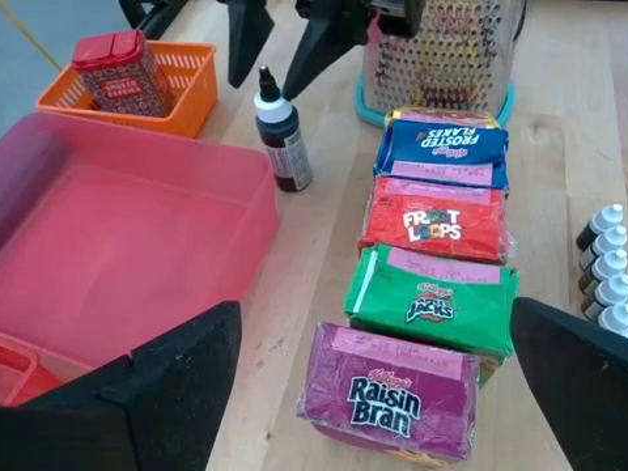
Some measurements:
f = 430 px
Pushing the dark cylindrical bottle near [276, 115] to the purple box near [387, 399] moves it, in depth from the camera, closer
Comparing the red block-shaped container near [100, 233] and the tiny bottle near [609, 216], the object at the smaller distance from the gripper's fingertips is the tiny bottle.
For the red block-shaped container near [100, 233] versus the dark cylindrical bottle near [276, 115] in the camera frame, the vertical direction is down.
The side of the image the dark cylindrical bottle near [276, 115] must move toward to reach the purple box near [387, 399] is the right.
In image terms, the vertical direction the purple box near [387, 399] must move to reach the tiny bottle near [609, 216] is up.
